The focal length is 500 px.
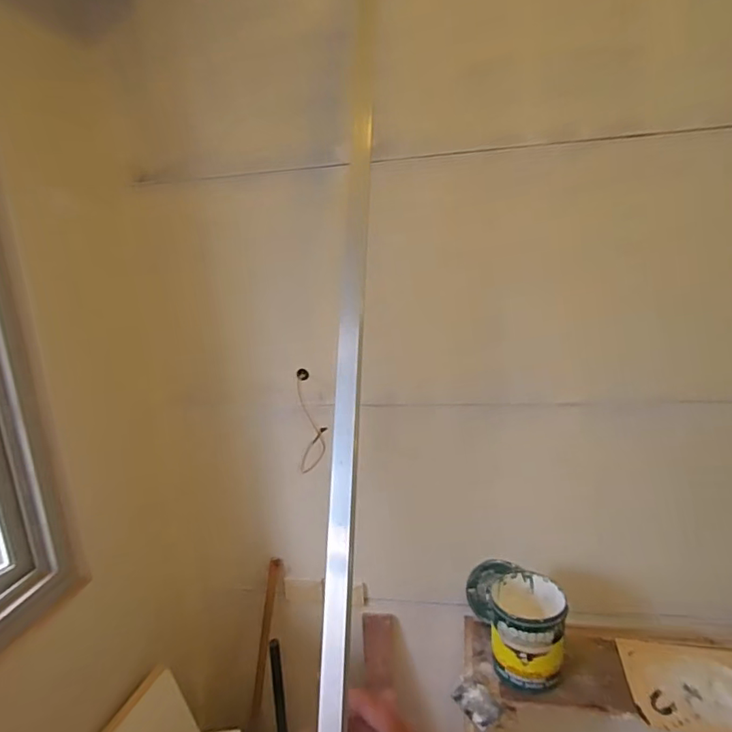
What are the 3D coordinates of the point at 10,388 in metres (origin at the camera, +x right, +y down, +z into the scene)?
(-0.771, 0.049, 1.092)

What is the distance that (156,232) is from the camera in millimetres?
1361

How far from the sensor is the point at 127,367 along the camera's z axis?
1335 mm

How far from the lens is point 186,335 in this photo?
146.6 cm

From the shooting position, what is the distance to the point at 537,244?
151.5 cm

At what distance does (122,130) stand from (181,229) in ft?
0.908

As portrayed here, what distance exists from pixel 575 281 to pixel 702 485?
3.176 feet

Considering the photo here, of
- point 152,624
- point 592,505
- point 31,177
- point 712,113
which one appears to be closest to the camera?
point 31,177

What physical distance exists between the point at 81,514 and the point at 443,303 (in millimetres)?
1148

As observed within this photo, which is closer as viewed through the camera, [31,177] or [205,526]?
[31,177]

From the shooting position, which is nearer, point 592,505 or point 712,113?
point 712,113

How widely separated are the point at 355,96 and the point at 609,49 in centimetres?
63.3

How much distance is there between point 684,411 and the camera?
181.2 centimetres

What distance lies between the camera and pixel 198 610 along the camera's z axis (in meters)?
1.521

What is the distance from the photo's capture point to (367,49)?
51.44 inches

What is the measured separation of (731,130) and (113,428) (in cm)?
170.4

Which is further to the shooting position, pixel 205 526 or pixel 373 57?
pixel 205 526

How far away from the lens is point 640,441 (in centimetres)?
190.8

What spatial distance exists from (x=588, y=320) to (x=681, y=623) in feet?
2.984

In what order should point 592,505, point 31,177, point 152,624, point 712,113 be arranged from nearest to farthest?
point 31,177 < point 712,113 < point 152,624 < point 592,505

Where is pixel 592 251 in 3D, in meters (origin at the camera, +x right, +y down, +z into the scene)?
(0.691, -0.349, 1.535)

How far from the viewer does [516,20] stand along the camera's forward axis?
1.227m

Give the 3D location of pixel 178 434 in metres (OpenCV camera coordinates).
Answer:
(-0.548, 0.201, 1.471)
